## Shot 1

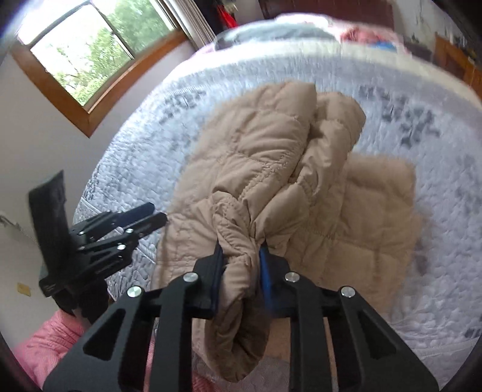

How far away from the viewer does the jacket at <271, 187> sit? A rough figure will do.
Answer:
0.11 m.
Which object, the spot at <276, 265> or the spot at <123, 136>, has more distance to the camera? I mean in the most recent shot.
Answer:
The spot at <123, 136>.
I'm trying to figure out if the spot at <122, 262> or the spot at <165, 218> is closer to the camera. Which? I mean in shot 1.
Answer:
The spot at <122, 262>.
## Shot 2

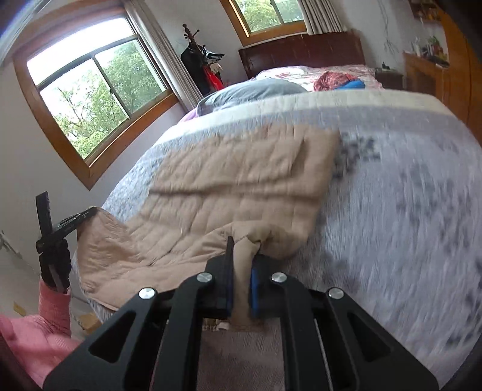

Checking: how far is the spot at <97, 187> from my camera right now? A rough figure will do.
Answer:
1.22 m.
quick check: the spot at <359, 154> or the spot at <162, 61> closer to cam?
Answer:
The spot at <359, 154>.
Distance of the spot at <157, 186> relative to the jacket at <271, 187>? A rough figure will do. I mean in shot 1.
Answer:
0.32 m.
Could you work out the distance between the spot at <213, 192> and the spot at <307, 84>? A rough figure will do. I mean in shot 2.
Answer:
1.72 m.
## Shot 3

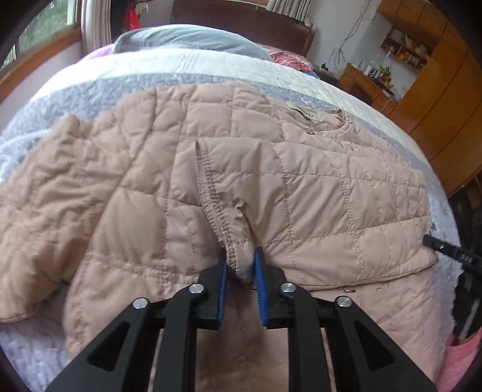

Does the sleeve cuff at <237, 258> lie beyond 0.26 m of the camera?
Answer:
No.
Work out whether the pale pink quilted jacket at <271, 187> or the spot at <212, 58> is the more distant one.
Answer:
The spot at <212, 58>.
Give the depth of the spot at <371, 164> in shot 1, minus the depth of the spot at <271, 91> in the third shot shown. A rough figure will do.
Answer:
-0.09 m.
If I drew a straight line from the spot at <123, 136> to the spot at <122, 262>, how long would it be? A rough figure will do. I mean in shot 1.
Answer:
0.63 m.
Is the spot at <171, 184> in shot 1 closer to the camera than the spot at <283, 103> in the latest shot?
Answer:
No.
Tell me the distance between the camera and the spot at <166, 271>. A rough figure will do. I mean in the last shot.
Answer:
0.11 m.
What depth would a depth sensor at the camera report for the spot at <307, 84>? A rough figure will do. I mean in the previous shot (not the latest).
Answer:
1.49 m.
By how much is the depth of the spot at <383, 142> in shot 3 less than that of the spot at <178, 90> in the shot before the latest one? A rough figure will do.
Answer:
1.49 m.
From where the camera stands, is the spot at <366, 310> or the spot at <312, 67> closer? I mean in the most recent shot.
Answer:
The spot at <366, 310>.
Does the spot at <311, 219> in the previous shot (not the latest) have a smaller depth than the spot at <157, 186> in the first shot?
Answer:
Yes.
